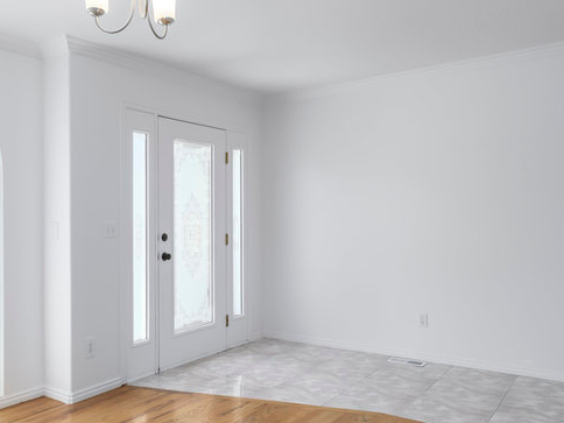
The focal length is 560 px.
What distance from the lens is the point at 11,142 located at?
3.66 m

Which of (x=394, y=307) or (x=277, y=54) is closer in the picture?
(x=277, y=54)

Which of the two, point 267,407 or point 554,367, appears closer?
point 267,407

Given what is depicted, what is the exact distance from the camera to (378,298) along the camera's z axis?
17.5 feet

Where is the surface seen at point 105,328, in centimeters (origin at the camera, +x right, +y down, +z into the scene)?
(-131, 86, 402)

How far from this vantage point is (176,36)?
386cm

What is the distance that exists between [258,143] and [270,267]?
1.28m

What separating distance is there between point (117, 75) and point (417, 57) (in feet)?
7.82

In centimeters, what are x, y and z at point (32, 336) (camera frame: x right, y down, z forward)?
(-179, 89, 380)

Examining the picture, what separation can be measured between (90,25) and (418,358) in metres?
3.81

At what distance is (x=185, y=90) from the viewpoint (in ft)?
15.8

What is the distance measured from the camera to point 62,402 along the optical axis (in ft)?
12.3

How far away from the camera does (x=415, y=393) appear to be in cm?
421

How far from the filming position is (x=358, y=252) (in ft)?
17.8

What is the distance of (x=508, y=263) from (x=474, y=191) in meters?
0.62

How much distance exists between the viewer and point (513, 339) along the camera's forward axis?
4780 millimetres

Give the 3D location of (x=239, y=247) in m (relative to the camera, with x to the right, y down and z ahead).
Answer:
(-0.44, 0.36, 5.57)

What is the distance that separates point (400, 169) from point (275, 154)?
1.28m

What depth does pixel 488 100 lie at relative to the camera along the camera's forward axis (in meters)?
4.84

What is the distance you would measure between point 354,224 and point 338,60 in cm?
156

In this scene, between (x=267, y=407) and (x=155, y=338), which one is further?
(x=155, y=338)

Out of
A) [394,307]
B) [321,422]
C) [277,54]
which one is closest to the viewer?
[321,422]

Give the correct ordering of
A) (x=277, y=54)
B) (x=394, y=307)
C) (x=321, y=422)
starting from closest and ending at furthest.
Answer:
(x=321, y=422), (x=277, y=54), (x=394, y=307)
